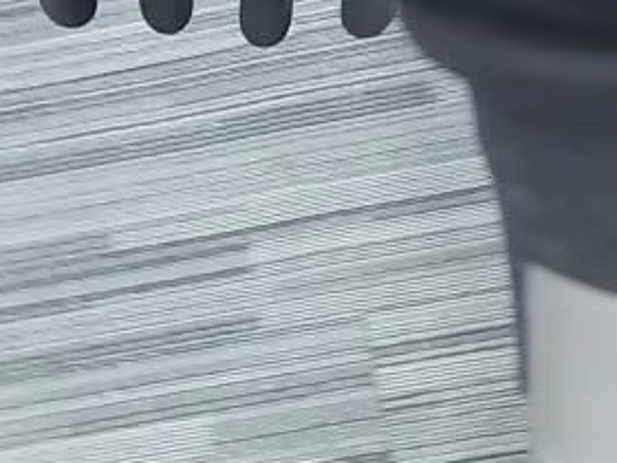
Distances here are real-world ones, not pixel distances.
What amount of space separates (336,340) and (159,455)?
169mm

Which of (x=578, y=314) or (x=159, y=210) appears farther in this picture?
(x=159, y=210)

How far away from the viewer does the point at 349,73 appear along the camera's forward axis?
2.048 feet

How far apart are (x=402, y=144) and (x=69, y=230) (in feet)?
0.98

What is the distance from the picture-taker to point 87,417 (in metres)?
0.55

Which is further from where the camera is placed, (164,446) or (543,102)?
(164,446)

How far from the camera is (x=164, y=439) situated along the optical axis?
556mm

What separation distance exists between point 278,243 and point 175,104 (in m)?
0.16

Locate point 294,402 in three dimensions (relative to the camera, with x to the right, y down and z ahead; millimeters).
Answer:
(-14, 137, 570)

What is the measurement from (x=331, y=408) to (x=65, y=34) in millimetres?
410

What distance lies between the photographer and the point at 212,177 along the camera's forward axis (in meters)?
0.59

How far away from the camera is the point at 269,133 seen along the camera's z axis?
0.61 meters

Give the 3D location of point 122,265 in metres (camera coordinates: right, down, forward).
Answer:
(-0.159, 0.030, 0.573)

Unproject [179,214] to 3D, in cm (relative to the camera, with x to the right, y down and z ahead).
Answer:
(-11.2, -1.4, 58.6)

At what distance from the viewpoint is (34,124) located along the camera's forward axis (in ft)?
1.93

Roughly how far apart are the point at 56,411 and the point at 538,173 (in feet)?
1.80

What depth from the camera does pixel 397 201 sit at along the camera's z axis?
1.985 feet

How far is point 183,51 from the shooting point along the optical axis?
24.30 inches

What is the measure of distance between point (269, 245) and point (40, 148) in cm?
22.4

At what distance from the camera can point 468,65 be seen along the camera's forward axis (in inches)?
2.87
